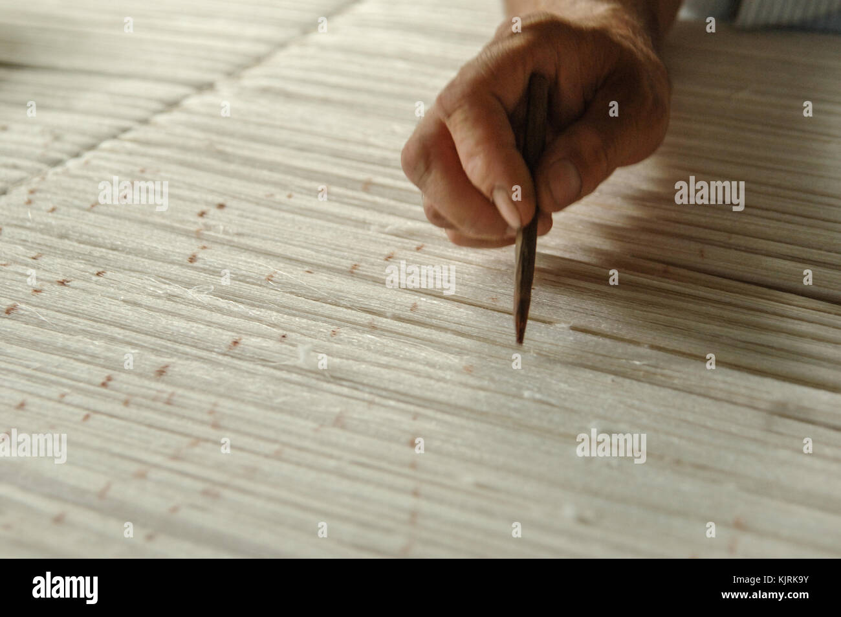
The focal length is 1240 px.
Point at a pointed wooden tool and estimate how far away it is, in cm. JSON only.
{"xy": [529, 230], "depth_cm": 51.3}
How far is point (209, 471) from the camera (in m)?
0.452
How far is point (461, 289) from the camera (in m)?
0.545
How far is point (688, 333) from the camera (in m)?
0.516
